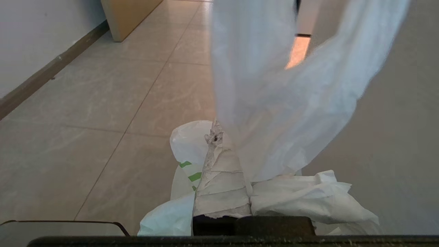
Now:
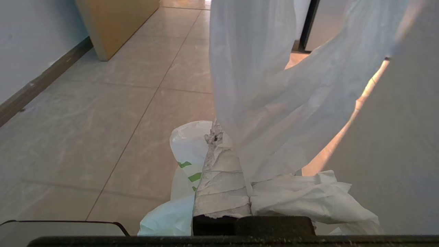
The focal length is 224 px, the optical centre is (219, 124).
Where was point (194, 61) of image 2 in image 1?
[197, 42]
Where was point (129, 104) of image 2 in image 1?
[143, 74]
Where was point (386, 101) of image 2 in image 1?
[318, 20]
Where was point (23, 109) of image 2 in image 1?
[54, 78]
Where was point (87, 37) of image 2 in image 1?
[105, 21]
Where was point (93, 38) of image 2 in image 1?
[109, 22]
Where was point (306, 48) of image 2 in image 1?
hidden
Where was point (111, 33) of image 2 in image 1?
[124, 17]
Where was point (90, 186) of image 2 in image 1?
[116, 128]
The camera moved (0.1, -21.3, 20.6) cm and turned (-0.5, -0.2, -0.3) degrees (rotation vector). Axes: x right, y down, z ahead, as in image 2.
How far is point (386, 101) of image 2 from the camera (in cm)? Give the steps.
Match in image 1: (318, 20)
Lens distortion: small
Corrected for the turn = (318, 20) rotated by (0.5, 0.2, 0.3) degrees = (320, 18)
Shift in y = 18 − 101 = -83 px
Pixels from centre = 18 − 124 = -106 px
Depth = (focal length × move down − pixels from centre × move ahead) ÷ shift = (224 × (-21.3) − (-106) × 20.6) ÷ (-83) = (-4771.2 − (-2183.6)) ÷ (-83) = -2587.6 ÷ (-83) = 31.2 cm
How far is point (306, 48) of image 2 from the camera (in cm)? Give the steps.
Match in image 1: hidden, so can't triangulate
Depth by eye ≈ 148.2 cm
